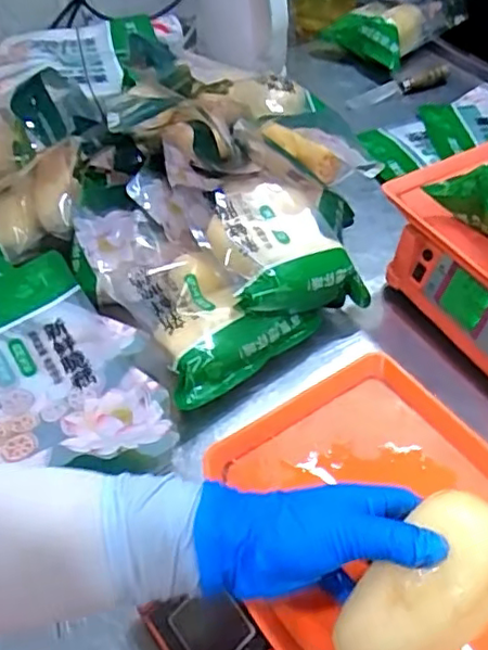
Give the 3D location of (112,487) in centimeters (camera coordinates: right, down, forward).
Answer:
(-7.1, 8.9, 35.9)

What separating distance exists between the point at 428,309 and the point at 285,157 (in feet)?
0.855

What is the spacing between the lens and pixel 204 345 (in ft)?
2.230

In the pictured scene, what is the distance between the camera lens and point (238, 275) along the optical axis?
71.3 centimetres

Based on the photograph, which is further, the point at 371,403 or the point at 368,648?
the point at 371,403

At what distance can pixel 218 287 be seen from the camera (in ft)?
2.389

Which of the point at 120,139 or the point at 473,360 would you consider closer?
the point at 473,360

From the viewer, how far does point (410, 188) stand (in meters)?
0.750

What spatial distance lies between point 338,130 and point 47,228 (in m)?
0.369

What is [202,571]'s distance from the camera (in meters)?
0.354

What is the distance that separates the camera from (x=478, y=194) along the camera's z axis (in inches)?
26.04

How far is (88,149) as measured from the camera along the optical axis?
28.76 inches

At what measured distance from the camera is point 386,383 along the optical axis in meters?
0.555

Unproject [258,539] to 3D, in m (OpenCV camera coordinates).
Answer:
(0.008, 0.117, 0.348)

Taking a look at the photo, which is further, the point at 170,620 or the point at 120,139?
the point at 120,139

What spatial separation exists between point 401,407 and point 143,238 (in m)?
0.360

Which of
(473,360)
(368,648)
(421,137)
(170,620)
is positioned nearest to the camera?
(368,648)

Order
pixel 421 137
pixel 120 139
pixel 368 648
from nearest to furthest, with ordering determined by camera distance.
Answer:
1. pixel 368 648
2. pixel 120 139
3. pixel 421 137

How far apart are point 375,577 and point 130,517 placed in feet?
0.457

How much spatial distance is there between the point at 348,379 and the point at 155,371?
0.738 feet

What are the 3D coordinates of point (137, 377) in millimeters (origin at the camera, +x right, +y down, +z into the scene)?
(-107, 54, 677)

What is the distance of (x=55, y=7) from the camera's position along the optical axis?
3.944ft

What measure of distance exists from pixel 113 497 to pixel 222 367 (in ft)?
1.087
